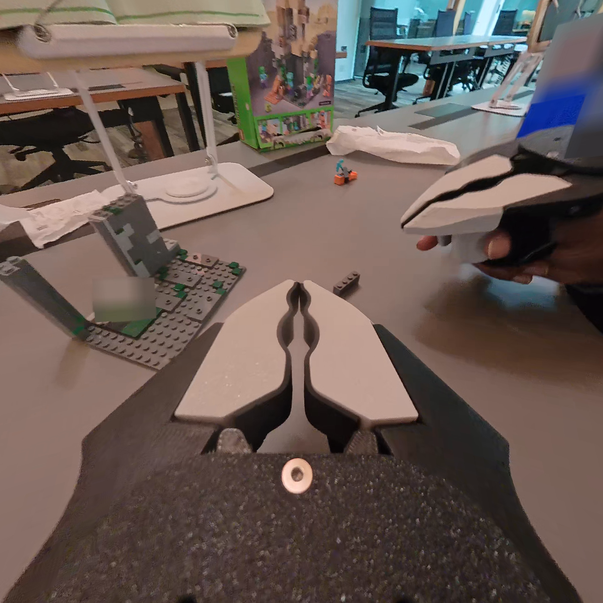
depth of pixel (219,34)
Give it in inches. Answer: 11.3
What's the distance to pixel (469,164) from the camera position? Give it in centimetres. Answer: 19.3
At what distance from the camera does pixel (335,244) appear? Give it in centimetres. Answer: 30.5
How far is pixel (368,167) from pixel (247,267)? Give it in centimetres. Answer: 33.9
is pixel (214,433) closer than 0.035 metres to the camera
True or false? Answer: False.
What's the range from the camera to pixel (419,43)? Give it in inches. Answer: 95.1
